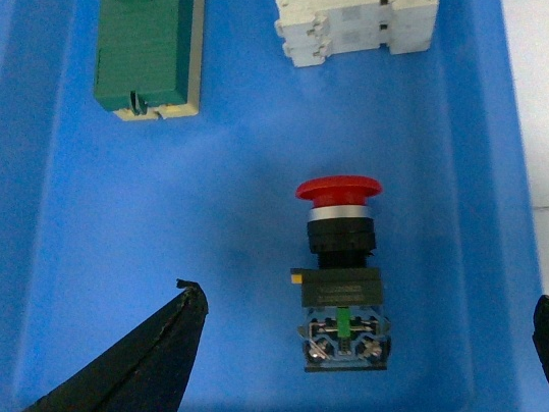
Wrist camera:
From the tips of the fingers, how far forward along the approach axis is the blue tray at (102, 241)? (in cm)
9.1 centimetres
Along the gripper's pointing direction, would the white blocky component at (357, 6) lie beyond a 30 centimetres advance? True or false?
false
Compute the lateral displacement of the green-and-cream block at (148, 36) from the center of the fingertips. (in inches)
left by 3.7 inches
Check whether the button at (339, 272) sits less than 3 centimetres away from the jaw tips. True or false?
false
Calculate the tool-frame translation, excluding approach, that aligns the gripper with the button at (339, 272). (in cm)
left by 0.3 centimetres and down by 3.2 centimetres
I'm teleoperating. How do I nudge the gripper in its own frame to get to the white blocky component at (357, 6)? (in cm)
right by 0.5 centimetres, up by 5.6 centimetres and forward by 12.3 centimetres
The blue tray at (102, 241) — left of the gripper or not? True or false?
true
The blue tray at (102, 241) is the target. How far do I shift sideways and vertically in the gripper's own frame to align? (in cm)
left by 12.2 centimetres and down by 4.9 centimetres
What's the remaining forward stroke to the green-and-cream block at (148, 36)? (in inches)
5.2 inches
